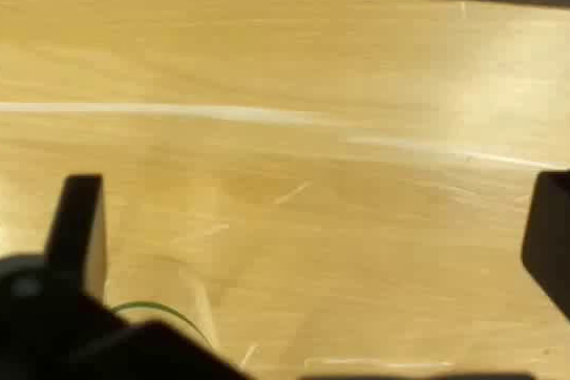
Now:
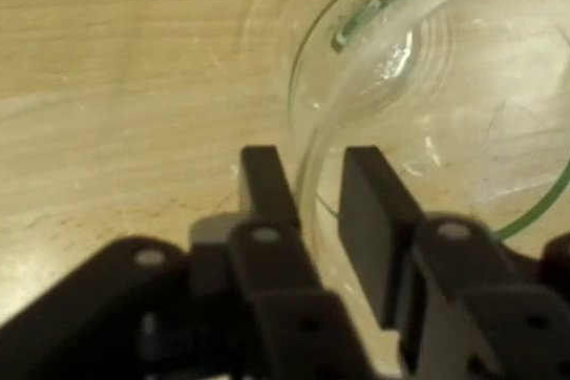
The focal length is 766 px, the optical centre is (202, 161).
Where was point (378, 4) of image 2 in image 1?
[171, 279]
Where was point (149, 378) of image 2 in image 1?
on the gripper
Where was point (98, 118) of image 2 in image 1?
out of view
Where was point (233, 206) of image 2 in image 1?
hidden
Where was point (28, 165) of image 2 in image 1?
out of view
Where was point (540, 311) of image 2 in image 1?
on the gripper
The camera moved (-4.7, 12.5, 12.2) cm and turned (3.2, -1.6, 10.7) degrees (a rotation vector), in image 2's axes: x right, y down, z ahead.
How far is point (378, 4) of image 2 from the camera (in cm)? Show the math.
Same point in image 1: (171, 279)
Lens distortion: small
With the camera's turn undone = (171, 279) rotated by (-3.2, 1.6, -10.7) degrees = (219, 325)
Disparity in y = 325 - 4 = 321 px
Pixels from centre = 325 - 161 = 164 px
Depth = (focal length * move down - pixels from centre * move ahead) / disparity = (766 * 12.5 - 164 * 12.2) / 321 = (9575 - 2000.8) / 321 = 7574.2 / 321 = 23.6 cm
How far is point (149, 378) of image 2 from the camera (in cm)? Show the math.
Same point in image 1: it moves with the camera, so can't triangulate
Depth ≈ 12.1 cm
